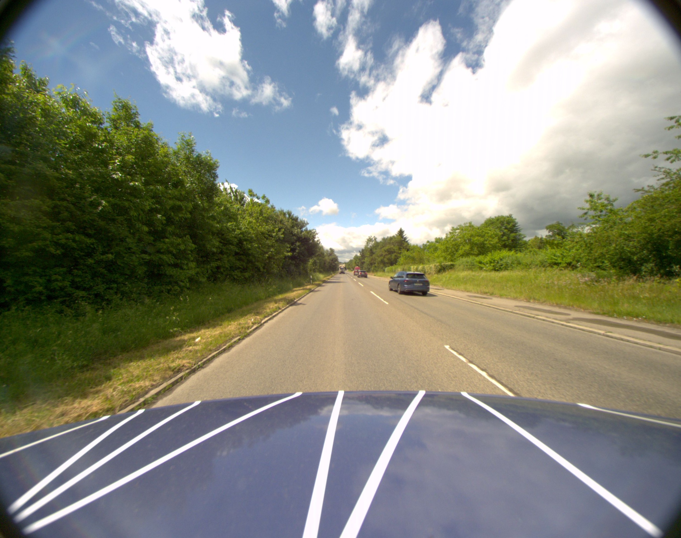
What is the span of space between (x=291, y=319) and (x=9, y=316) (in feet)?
22.6

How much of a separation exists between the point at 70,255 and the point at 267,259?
1019cm

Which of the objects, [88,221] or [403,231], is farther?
[403,231]

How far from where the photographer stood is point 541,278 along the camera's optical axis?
49.3ft

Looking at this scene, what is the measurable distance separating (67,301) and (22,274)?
1086 mm

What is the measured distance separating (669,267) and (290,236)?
24721mm

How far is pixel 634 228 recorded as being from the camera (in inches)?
426

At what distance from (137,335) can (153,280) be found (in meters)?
6.22

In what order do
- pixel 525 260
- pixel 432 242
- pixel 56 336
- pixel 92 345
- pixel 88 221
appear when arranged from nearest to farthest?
pixel 92 345 → pixel 56 336 → pixel 88 221 → pixel 525 260 → pixel 432 242

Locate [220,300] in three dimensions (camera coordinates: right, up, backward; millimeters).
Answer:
(-5311, -1257, -10458)

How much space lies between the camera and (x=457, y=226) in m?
37.0

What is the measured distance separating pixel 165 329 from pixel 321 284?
19.9m

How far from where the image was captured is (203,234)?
11745mm

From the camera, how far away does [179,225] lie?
967cm

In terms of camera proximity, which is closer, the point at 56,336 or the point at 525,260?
the point at 56,336

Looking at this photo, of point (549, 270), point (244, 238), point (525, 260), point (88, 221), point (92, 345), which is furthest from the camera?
point (525, 260)

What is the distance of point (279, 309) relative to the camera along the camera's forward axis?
30.9 feet

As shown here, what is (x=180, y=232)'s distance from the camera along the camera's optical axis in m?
10.5

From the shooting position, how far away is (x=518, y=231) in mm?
59228

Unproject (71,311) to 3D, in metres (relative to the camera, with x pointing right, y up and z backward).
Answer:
(-7.28, -1.07, -6.44)

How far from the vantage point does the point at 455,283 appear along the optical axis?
74.7 feet

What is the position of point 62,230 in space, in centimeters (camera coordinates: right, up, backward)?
(-653, 96, -559)

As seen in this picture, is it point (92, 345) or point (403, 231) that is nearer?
point (92, 345)
